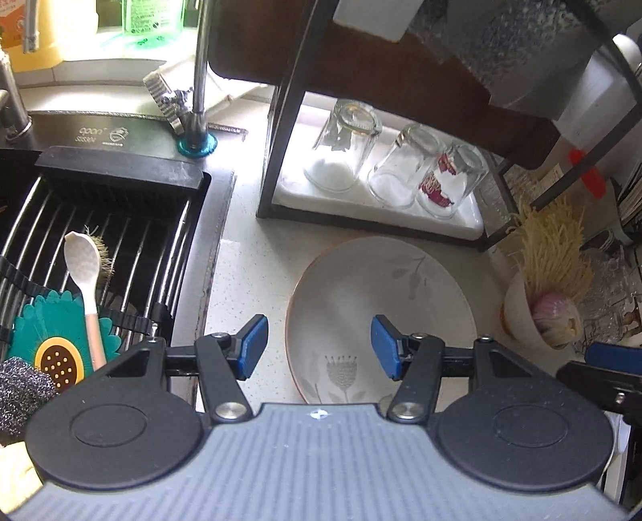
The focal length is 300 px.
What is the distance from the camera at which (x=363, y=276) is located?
0.907 ft

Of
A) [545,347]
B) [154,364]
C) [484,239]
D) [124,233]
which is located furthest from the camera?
[484,239]

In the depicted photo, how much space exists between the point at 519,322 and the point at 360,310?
0.598 ft

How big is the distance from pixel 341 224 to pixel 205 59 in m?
0.208

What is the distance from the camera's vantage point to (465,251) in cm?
34.7

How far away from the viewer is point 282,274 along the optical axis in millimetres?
260

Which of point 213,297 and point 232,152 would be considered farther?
point 232,152

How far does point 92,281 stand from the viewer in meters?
0.246

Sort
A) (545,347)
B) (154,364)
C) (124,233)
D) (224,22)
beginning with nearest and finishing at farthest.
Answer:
(154,364)
(224,22)
(545,347)
(124,233)

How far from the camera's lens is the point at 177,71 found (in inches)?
10.98

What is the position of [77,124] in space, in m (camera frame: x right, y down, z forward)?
(-0.309, -0.162, 0.260)

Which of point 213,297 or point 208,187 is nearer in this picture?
point 213,297

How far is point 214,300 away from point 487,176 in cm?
36.6

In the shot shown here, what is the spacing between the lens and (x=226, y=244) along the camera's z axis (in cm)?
25.7

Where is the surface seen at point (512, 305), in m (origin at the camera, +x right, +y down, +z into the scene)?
(0.215, 0.060, 0.284)

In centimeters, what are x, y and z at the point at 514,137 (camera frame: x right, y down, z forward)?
(22.5, -13.4, 27.8)

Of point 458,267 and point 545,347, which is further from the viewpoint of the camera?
point 458,267

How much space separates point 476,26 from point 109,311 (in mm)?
403

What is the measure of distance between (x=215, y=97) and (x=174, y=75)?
0.202ft

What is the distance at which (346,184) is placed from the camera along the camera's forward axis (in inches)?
11.96

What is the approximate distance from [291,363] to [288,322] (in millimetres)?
30

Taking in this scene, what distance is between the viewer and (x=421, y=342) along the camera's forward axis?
0.099 metres

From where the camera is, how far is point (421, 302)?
0.287 metres
